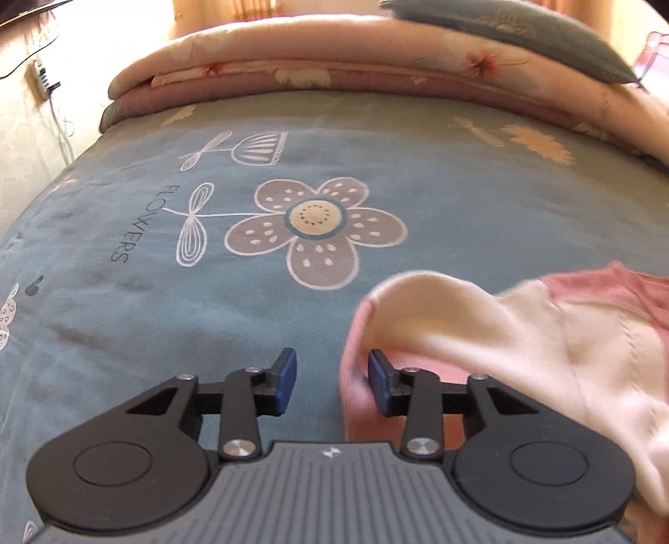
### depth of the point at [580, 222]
The point at [580, 222] sits about 295 mm away.

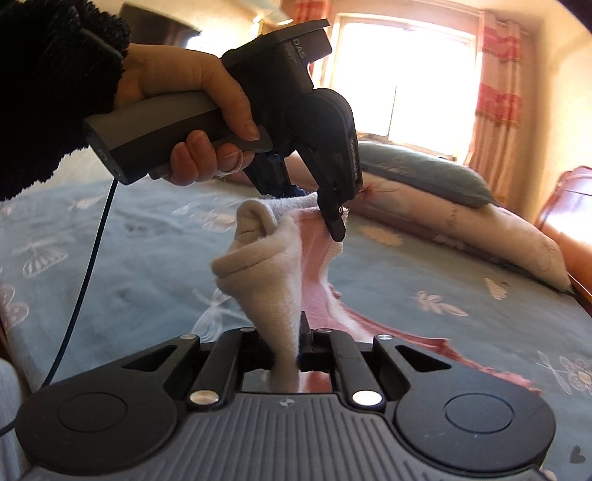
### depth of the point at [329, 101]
The point at [329, 101] sits about 158 mm away.

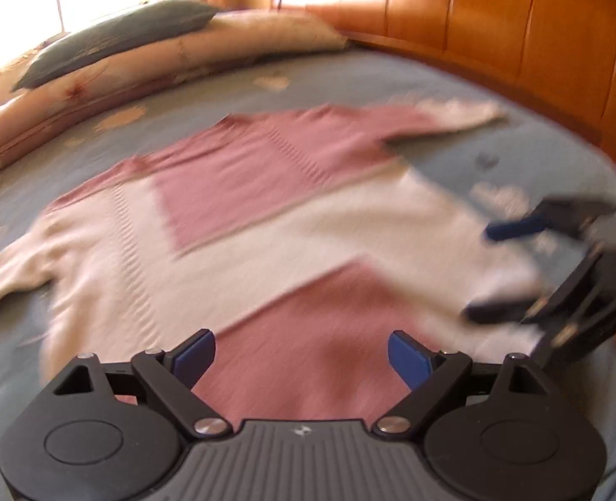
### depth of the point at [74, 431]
The point at [74, 431] sits about 45 mm away.

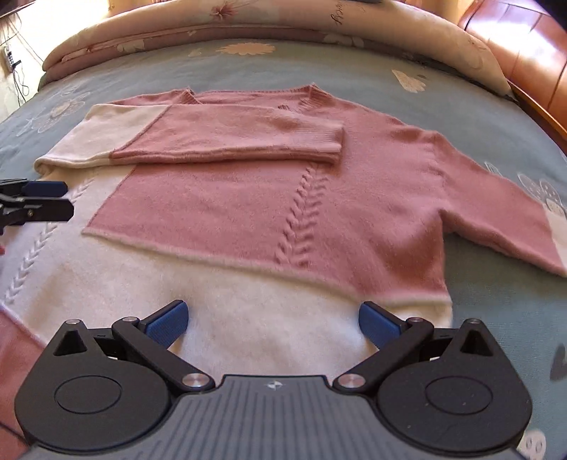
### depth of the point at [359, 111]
The point at [359, 111] sits about 273 mm away.

